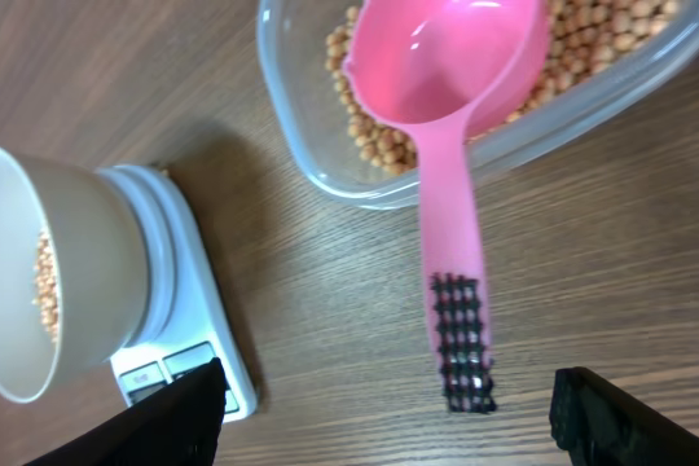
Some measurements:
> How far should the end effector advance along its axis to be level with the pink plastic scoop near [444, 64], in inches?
roughly 4.3 in
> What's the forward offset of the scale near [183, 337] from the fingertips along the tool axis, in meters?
roughly 0.177 m
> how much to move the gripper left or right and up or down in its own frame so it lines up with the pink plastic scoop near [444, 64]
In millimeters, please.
right 19 mm / up 63 mm
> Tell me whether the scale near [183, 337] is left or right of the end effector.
left
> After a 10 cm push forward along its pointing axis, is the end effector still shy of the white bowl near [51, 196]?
yes
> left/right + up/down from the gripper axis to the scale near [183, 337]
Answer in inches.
left 6.3 in / down 5.1 in
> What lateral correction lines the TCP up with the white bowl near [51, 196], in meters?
left 0.200 m
